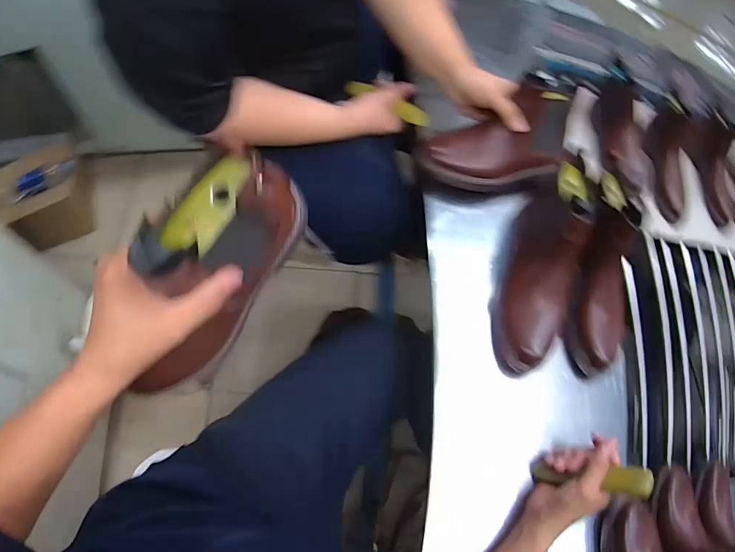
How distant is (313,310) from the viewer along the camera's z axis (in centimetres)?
133.7

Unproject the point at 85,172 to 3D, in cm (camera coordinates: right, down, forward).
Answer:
(-98.4, -39.5, 134.6)

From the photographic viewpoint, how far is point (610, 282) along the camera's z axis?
552mm

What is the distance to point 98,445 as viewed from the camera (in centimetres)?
93.3

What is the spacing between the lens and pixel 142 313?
0.285m

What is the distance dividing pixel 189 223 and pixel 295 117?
0.354 metres

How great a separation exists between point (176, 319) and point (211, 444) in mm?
277

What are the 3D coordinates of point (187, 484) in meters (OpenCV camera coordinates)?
(-0.191, 0.234, 0.431)

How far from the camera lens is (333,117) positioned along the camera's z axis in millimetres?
615

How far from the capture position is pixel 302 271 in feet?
4.229

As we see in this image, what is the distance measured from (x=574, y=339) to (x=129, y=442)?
1.143 m

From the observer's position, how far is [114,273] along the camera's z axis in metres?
0.274

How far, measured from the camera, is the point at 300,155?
66.4cm

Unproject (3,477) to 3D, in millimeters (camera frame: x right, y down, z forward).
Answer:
(-266, 154, 229)

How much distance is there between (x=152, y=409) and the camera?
3.637 feet
